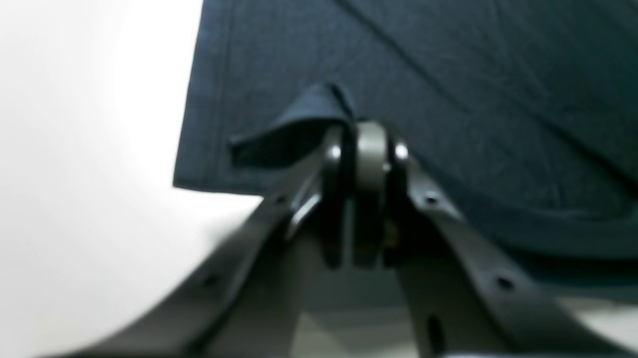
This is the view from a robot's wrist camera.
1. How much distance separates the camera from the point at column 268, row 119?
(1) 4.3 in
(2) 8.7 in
(2)
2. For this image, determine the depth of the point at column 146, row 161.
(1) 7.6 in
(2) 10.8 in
(1)
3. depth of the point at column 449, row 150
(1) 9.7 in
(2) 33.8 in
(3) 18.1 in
(1)
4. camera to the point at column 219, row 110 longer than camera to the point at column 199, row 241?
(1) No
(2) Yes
(2)
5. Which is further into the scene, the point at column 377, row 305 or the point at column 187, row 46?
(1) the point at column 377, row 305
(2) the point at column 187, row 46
(2)
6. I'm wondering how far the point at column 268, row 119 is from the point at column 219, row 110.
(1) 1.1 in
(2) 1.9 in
(1)
